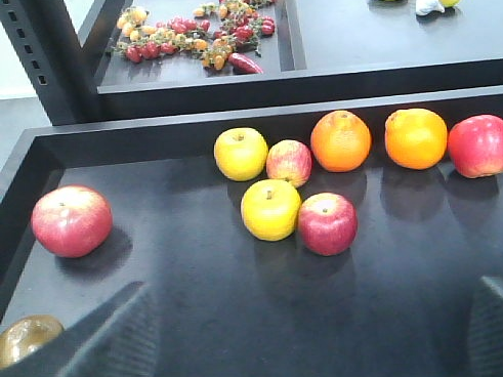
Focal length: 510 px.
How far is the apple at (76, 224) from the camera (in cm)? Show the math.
True size ≈ 9.0 cm
Edge pixels: (46, 194), (98, 245)
Size in pixels = sqrt((98 - 46)^2 + (245 - 194)^2) = 73 px
Distance from the camera = focal length * true size / size in pixels = 510 * 9.0 / 73 = 62.9 cm
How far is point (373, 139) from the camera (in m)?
0.83
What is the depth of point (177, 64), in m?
1.04
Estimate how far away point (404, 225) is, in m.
0.69
